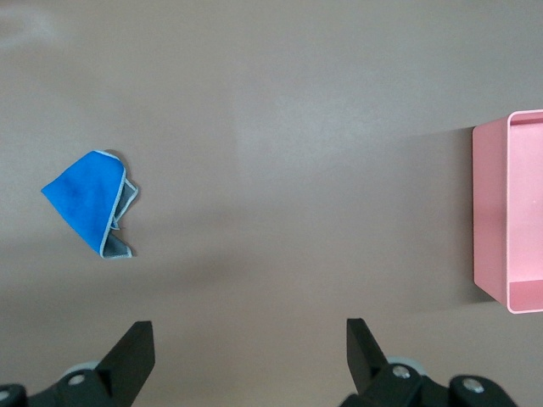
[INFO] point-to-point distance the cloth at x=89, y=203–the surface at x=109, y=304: 20cm.
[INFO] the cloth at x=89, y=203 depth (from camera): 58cm.
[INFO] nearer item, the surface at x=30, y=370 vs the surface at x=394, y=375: The surface at x=394, y=375.
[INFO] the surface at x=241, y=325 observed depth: 63cm.
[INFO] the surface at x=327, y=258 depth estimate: 61cm.
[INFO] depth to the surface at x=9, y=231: 61cm.
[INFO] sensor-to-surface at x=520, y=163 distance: 59cm.
